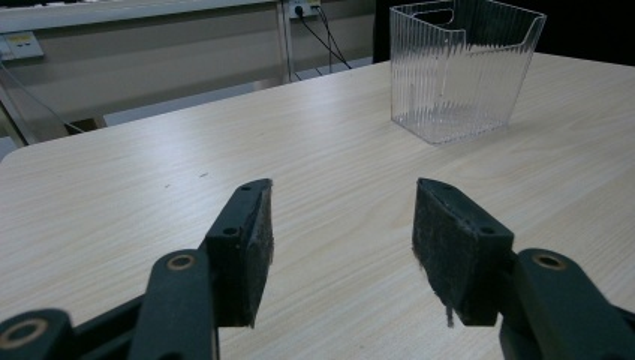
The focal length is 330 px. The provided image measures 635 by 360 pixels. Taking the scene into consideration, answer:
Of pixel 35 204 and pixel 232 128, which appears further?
pixel 232 128

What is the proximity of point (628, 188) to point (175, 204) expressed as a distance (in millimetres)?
348

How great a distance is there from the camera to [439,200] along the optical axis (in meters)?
0.087

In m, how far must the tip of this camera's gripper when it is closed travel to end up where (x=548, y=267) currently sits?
0.062

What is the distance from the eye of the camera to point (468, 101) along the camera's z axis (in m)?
0.298

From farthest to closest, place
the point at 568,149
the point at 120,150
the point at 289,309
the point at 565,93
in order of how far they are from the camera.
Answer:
the point at 565,93
the point at 120,150
the point at 568,149
the point at 289,309

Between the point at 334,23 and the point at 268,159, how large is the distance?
1.457 meters

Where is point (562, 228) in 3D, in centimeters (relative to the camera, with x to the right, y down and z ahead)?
(16.2, 3.2, 21.3)

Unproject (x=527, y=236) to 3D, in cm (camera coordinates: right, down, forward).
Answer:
(13.6, 3.6, 20.9)

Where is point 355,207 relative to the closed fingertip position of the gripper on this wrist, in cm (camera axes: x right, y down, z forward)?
(1.9, 1.3, 13.1)

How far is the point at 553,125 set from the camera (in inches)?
13.31

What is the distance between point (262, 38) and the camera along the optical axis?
1481mm

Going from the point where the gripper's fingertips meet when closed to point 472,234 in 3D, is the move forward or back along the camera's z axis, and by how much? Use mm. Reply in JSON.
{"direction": "back", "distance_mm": 42}

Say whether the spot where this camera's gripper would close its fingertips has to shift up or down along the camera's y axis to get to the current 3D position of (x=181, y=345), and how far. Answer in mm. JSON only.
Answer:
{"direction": "down", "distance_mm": 17}

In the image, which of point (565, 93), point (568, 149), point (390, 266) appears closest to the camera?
point (390, 266)

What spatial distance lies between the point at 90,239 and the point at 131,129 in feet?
0.687

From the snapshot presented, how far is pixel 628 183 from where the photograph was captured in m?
0.247

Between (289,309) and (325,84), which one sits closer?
(289,309)

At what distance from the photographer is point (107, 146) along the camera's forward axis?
1.185ft

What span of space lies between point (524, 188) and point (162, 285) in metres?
0.269

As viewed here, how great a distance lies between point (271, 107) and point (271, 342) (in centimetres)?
32.6

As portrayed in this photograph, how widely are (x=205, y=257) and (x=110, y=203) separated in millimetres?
246

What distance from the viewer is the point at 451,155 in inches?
11.78

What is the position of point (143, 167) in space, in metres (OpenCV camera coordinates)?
(-0.170, -0.013, 0.316)

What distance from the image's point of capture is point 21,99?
114.1cm

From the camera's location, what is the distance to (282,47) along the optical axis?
1539mm

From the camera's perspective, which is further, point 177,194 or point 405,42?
point 405,42
